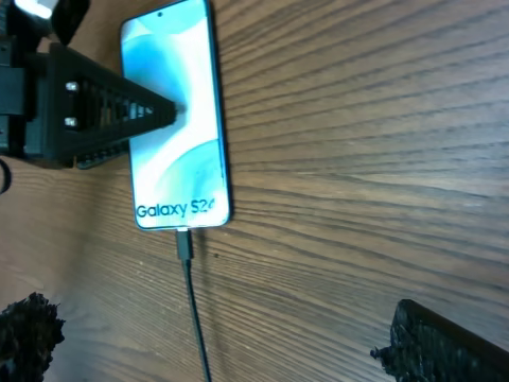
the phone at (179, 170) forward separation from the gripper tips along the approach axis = 159 millimetres
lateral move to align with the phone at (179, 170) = left 35 millimetres
